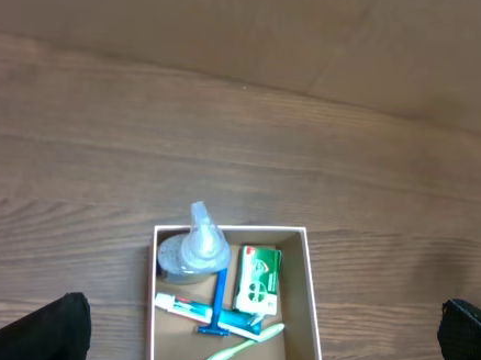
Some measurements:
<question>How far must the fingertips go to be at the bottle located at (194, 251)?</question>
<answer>25.9 centimetres.</answer>
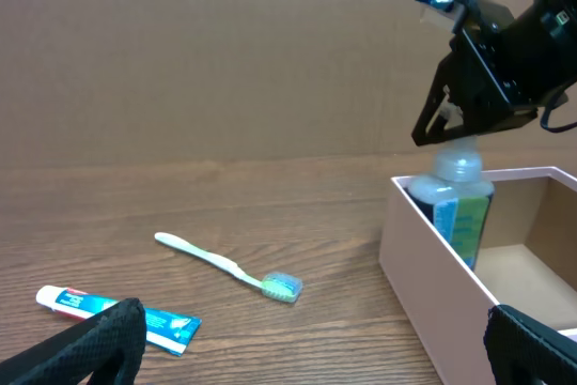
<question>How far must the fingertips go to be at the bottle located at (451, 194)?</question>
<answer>23.0 centimetres.</answer>
